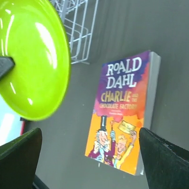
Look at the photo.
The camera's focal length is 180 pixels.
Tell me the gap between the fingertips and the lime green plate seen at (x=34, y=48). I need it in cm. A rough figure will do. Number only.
14
